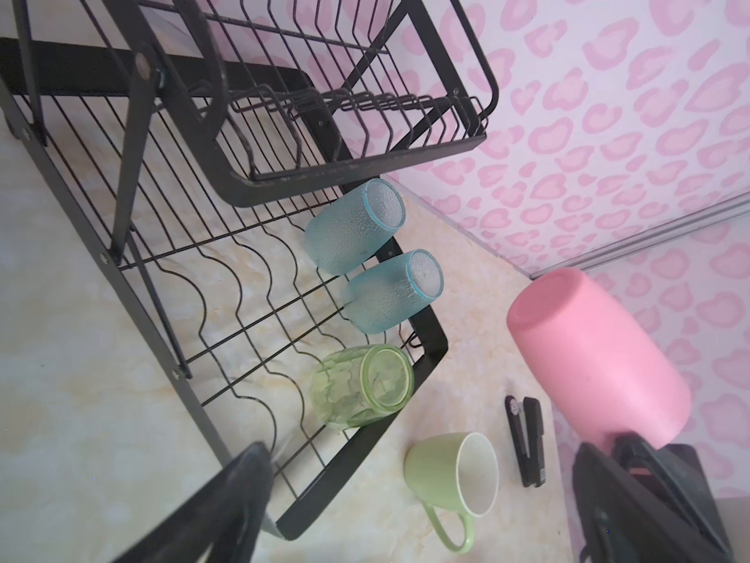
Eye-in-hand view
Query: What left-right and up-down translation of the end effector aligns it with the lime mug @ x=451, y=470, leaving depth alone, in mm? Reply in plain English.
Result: In the wrist camera view, aligning the jaws with the lime mug @ x=451, y=470 takes a move of 40 mm to the right and 253 mm down.
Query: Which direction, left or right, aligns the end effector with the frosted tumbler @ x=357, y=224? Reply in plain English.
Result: From the hand's current position, the frosted tumbler @ x=357, y=224 is to the left.
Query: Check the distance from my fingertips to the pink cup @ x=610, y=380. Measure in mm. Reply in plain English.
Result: Measured from the fingertips, the pink cup @ x=610, y=380 is 150 mm away.
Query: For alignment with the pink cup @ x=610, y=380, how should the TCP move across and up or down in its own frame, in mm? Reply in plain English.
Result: In the gripper frame, pointing the fingers straight at the pink cup @ x=610, y=380 calls for a shift of 117 mm to the right and 46 mm down.
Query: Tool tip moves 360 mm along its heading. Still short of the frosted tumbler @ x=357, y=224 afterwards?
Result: No
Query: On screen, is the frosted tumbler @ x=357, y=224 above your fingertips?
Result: Yes.
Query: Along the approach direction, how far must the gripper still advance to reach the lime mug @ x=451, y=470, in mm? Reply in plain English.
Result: Ignoring sideways offset, the lime mug @ x=451, y=470 is ahead of the fingertips along the gripper's pointing direction by 169 mm.
